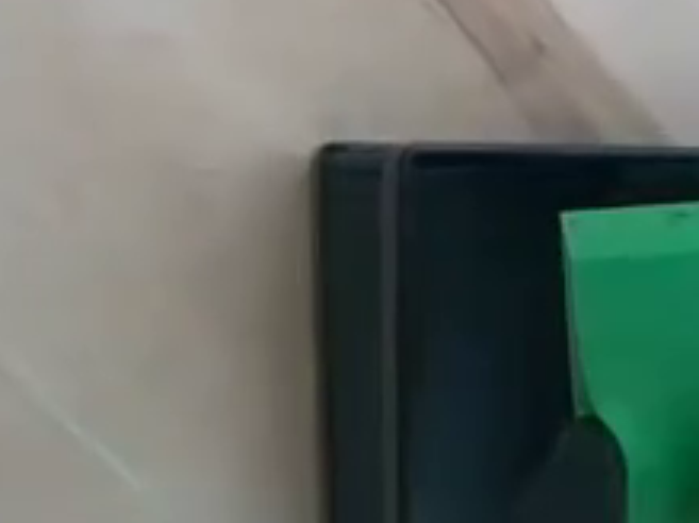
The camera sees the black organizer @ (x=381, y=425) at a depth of 135 mm.
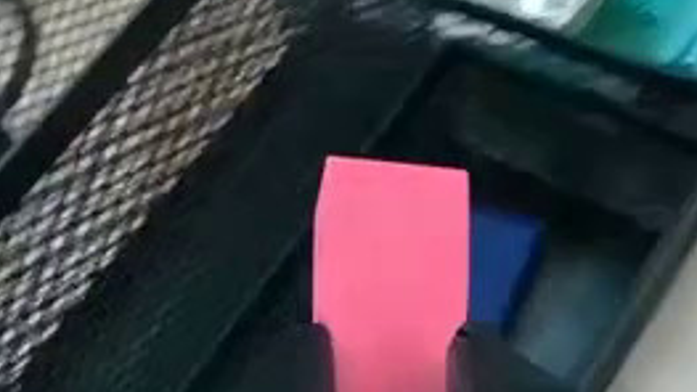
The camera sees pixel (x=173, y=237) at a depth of 123 mm.
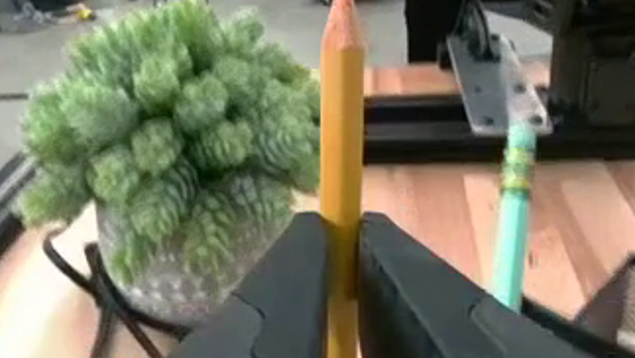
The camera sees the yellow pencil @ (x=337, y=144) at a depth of 101 mm.
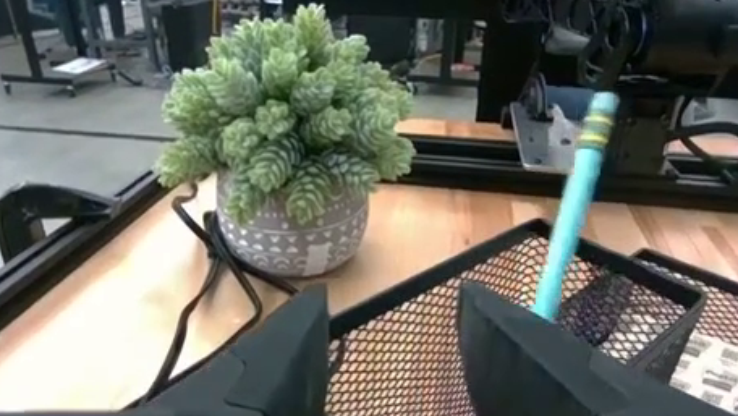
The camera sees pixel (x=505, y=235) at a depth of 164 mm.
